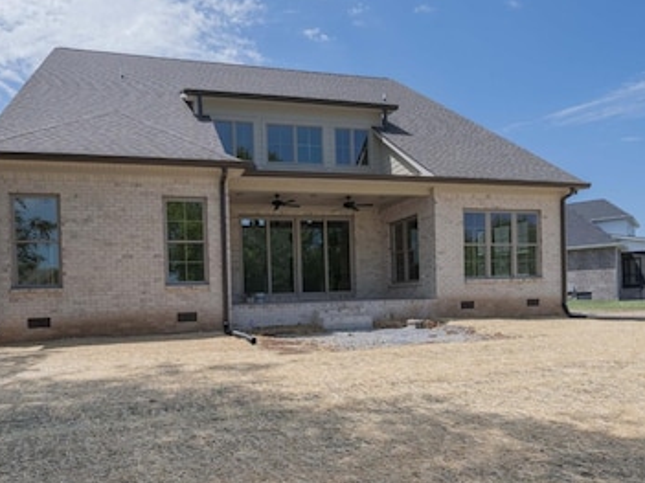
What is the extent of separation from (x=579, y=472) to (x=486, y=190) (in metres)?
11.9

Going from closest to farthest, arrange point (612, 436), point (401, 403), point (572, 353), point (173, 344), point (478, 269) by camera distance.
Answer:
point (612, 436) < point (401, 403) < point (572, 353) < point (173, 344) < point (478, 269)

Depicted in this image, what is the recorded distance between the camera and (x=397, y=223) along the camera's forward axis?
15298mm

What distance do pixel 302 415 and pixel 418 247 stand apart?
10.7 m

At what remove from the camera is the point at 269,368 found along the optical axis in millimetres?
6273

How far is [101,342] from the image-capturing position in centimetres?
904

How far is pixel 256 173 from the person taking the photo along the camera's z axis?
38.0 ft

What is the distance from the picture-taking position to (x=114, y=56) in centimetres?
1594

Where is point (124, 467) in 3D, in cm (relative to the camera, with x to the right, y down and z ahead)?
(-117, 132, 279)

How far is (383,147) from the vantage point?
15.3 m

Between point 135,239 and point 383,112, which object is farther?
point 383,112

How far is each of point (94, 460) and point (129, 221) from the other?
25.9 ft

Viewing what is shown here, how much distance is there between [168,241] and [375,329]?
4.97 metres

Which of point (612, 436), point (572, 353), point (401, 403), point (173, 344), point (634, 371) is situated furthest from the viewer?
point (173, 344)

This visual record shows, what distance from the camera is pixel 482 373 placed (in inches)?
227

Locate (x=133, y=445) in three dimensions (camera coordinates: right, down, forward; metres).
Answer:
(-1.26, 1.36, 3.19)

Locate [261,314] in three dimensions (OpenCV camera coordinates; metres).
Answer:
(-1.39, 1.66, 11.32)

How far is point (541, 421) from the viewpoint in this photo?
380 cm

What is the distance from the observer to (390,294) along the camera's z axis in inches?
595

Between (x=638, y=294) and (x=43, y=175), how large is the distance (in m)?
28.4

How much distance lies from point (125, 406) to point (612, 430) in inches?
147

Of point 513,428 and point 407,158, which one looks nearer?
point 513,428

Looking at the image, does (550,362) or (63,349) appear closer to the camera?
(550,362)
